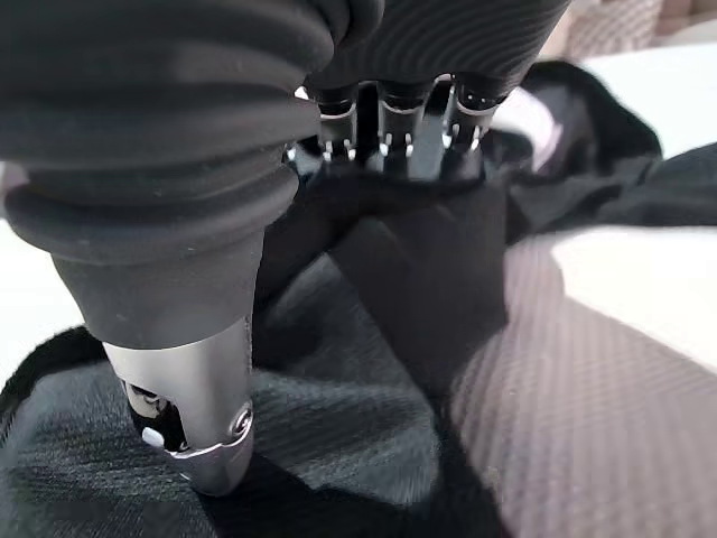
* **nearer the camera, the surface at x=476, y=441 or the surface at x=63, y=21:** The surface at x=63, y=21
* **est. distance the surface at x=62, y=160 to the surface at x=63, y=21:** 1.5 centimetres
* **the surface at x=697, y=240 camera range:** 17.6 centimetres
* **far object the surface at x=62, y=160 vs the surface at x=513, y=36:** The surface at x=513, y=36
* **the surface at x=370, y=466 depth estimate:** 9.3 centimetres
